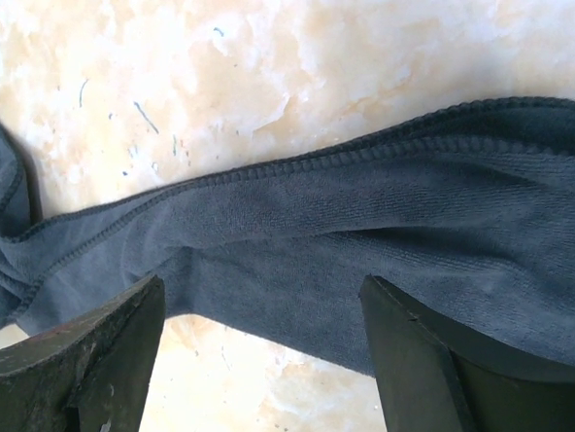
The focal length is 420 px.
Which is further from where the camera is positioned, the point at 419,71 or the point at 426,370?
the point at 419,71

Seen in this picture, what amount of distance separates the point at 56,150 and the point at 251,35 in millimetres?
166

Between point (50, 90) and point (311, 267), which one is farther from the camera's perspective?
point (50, 90)

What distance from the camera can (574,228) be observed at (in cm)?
14.5

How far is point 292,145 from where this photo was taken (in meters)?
0.200

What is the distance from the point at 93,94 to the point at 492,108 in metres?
0.221

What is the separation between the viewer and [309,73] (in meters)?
0.190

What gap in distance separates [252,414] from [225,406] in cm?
1.9

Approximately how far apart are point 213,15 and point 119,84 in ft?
0.245

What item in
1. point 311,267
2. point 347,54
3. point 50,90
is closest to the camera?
point 347,54

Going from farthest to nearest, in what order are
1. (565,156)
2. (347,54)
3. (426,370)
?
(347,54) → (565,156) → (426,370)

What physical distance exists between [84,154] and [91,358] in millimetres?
215

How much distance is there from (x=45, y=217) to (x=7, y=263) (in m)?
0.040

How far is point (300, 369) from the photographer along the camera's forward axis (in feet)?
0.732

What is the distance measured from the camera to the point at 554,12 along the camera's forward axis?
5.76 inches

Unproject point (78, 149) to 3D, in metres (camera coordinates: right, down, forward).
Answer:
(-0.137, -0.043, 0.270)

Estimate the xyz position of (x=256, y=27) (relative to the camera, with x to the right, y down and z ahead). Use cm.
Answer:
(-1.5, -8.8, 19.7)

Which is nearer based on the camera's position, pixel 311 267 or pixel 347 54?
pixel 347 54

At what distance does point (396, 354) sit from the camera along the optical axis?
0.361ft

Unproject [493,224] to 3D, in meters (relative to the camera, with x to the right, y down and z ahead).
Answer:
(0.078, 0.003, 0.159)

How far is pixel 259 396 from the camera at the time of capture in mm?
239

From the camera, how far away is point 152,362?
0.426 feet

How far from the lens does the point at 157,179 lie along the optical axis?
0.244 meters
